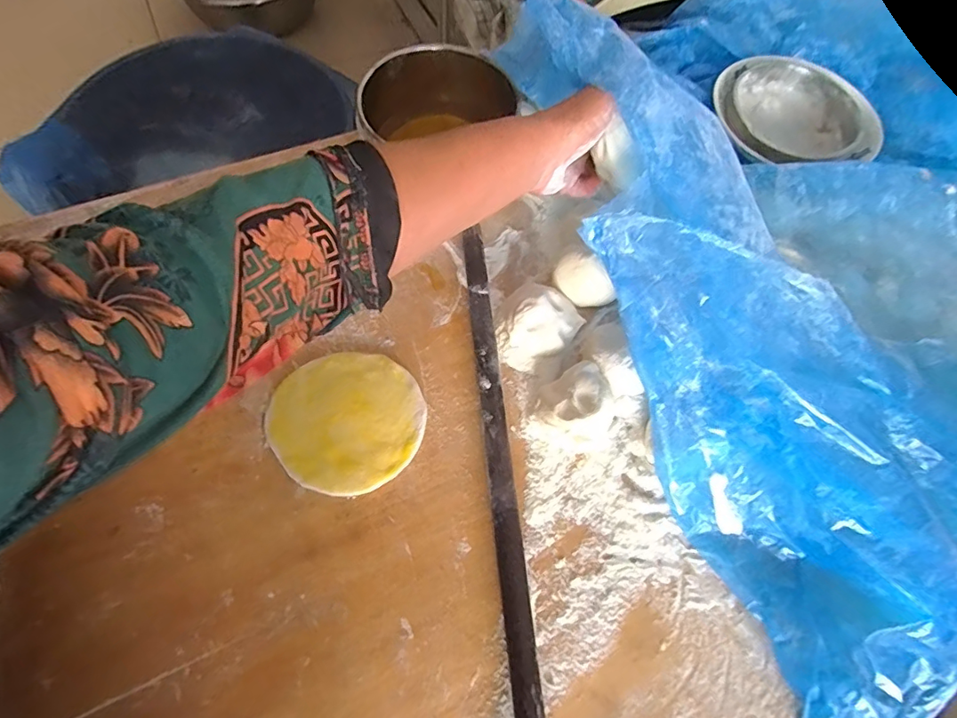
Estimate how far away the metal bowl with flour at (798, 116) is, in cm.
59.3
